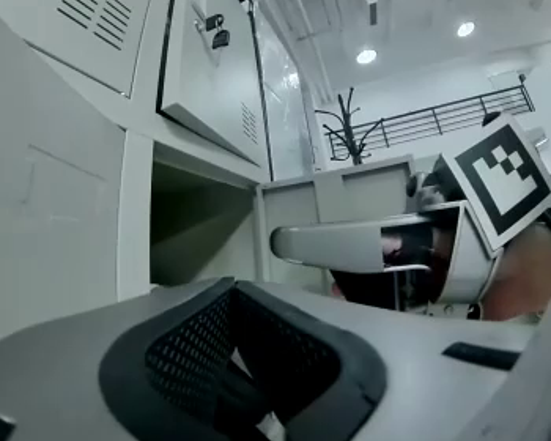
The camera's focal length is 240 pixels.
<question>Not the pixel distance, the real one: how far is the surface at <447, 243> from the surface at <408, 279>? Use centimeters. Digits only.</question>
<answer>3.6</answer>
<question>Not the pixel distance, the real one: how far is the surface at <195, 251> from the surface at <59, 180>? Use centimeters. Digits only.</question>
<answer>43.9</answer>
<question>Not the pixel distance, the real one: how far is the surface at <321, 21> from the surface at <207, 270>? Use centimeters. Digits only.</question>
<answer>478.9</answer>
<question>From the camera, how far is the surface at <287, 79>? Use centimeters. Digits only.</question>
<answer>70.3</answer>
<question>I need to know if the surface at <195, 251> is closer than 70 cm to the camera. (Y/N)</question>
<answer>Y</answer>
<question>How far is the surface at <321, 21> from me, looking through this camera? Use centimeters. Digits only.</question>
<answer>337.4</answer>
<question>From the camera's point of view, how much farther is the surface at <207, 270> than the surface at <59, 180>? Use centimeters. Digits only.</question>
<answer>41.5</answer>
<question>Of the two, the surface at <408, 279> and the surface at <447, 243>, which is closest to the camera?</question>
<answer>surface at <447, 243></answer>
